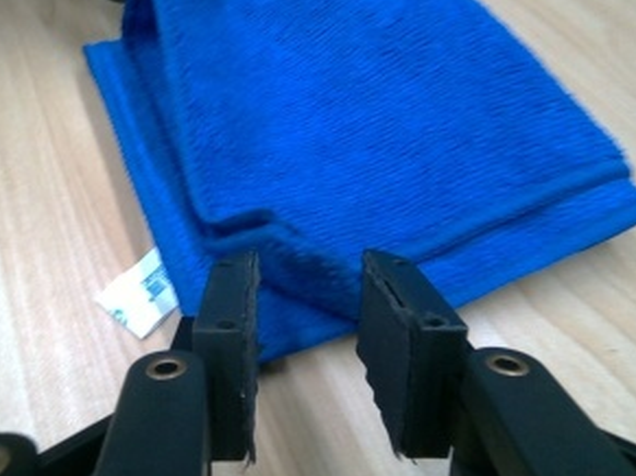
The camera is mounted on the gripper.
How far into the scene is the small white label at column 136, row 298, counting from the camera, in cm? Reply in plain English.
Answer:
From the lens, the small white label at column 136, row 298 is about 14.5 cm away.
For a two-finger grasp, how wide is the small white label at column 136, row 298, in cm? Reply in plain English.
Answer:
The breadth of the small white label at column 136, row 298 is about 2.0 cm.
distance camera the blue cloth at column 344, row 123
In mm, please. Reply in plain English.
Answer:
The distance between the lens and the blue cloth at column 344, row 123 is 168 mm.
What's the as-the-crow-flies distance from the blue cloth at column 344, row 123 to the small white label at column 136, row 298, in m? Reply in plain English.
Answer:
The blue cloth at column 344, row 123 and the small white label at column 136, row 298 are 0.092 m apart.
